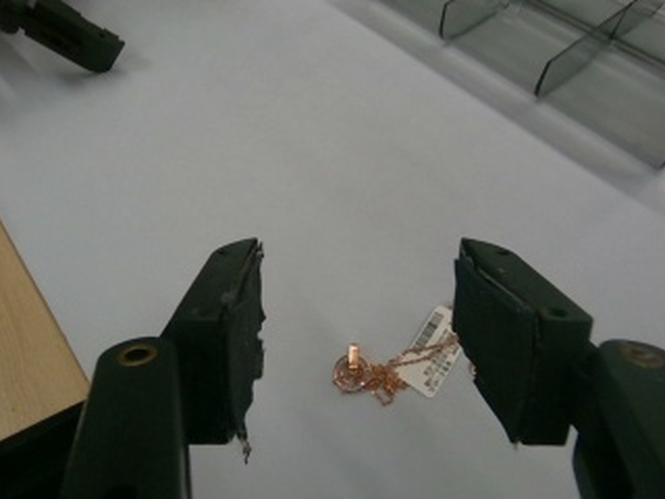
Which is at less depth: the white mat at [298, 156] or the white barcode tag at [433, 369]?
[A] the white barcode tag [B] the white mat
A
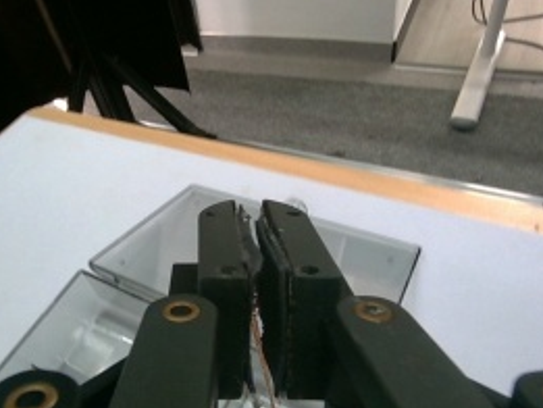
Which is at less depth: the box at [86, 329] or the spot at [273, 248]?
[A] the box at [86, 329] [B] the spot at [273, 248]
B
